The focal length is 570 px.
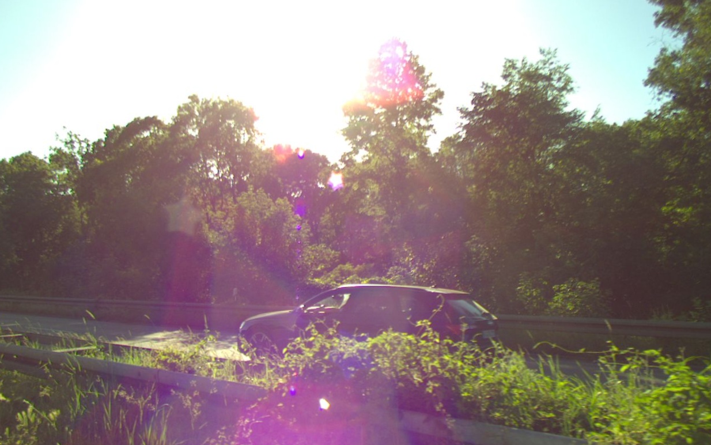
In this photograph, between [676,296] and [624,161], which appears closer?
[676,296]

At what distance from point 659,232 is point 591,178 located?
7878mm

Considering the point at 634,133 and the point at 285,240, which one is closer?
the point at 285,240

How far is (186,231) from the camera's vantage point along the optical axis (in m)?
25.3

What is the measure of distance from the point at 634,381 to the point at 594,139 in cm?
1980

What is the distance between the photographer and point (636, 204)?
28143 millimetres

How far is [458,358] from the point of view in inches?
315

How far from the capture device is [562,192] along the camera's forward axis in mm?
28673

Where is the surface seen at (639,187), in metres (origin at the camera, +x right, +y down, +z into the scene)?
(13.60, -1.56, 29.84)

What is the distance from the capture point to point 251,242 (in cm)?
2509

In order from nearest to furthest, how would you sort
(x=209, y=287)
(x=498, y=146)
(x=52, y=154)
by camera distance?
(x=209, y=287), (x=498, y=146), (x=52, y=154)

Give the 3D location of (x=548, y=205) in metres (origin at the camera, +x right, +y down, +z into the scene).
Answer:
(9.99, -0.81, 31.62)

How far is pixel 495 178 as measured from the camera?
1149 inches

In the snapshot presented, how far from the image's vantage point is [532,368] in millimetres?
7597

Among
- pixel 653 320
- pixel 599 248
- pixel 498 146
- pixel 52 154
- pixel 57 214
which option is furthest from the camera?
pixel 52 154

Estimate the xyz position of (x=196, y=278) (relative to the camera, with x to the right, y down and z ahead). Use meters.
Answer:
(-6.91, 2.32, 24.21)

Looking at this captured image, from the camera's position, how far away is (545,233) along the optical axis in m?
26.1

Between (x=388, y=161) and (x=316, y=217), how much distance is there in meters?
21.9

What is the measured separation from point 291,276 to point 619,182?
1497 cm

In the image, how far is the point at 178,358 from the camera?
1086 cm

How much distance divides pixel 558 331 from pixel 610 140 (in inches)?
891

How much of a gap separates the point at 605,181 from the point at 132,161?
38.6 meters

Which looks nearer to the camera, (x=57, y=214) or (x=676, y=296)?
(x=676, y=296)
